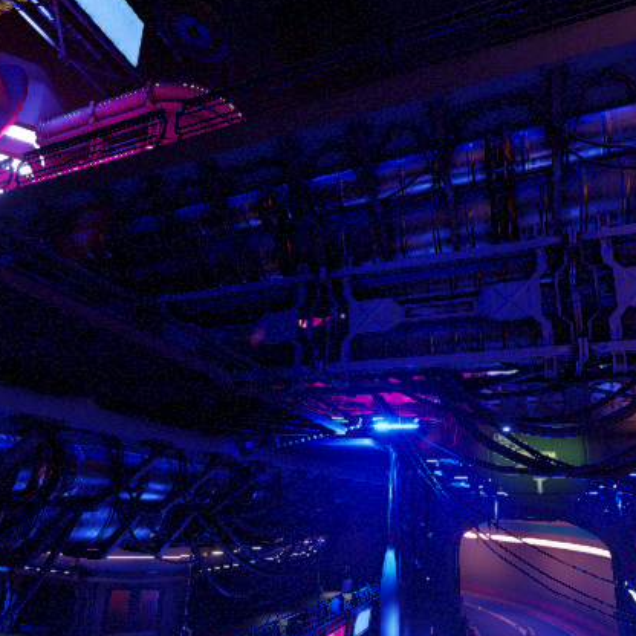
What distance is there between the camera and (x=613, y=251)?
925 cm

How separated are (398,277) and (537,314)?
3.07 meters

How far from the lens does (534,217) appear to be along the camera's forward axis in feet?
33.1

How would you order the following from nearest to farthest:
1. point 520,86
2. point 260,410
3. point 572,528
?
point 260,410 < point 520,86 < point 572,528

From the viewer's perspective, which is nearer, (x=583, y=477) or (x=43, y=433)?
(x=43, y=433)

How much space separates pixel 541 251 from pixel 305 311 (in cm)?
526

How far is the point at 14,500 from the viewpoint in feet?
20.4

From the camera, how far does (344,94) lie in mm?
10196

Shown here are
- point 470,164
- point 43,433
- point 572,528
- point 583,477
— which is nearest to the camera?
point 43,433

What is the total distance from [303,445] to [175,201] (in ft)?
23.5

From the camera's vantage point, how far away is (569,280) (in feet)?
31.3

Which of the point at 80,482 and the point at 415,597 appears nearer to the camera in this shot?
the point at 80,482

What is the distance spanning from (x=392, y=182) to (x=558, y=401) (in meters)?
39.2

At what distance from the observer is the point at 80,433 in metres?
7.12

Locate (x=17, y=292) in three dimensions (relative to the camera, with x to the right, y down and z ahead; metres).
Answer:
(-1.72, -0.12, 2.91)

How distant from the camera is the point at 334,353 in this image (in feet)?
35.5

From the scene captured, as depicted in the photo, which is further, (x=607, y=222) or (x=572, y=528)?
(x=572, y=528)

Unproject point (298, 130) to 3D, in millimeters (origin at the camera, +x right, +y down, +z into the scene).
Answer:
(-358, -3639, 10350)

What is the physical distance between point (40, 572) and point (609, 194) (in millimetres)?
11617

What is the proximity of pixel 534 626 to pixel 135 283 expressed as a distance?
5524cm

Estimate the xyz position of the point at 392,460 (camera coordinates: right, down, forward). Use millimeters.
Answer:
(1482, 2873, 9380)

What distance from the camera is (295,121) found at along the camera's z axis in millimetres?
10468

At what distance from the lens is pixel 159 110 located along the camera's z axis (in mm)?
12651
